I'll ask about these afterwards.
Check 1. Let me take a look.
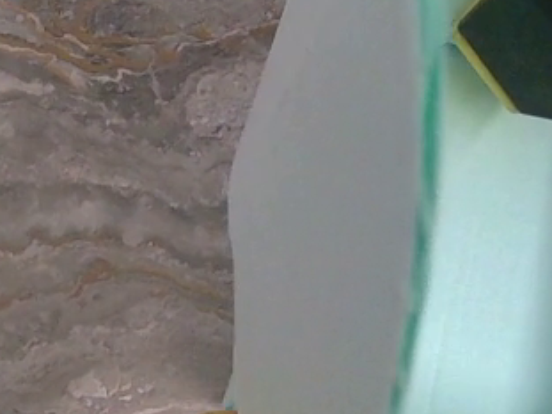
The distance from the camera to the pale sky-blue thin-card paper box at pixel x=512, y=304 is 222mm.
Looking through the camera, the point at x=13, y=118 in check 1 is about 221mm away.
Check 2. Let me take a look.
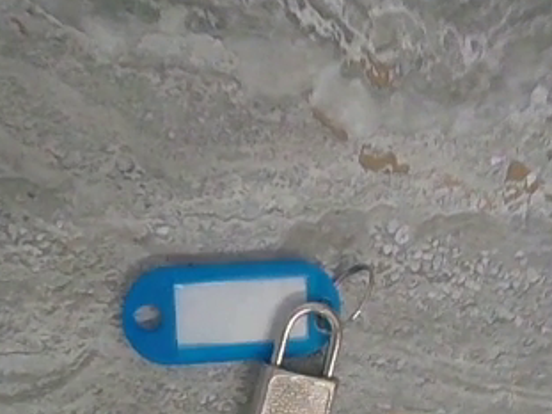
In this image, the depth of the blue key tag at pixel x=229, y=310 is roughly 156mm.
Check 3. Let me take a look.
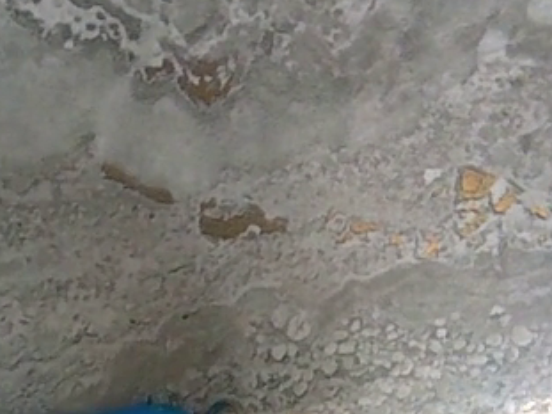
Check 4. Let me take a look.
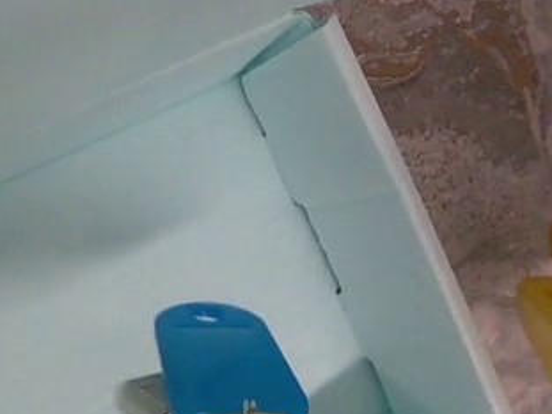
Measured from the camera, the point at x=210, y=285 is 173mm away.
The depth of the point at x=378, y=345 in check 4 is 180mm.
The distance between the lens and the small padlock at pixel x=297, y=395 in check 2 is 155mm.
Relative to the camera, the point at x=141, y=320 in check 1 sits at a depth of 205mm.
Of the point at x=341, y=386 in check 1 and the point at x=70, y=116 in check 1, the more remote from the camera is the point at x=70, y=116 in check 1.
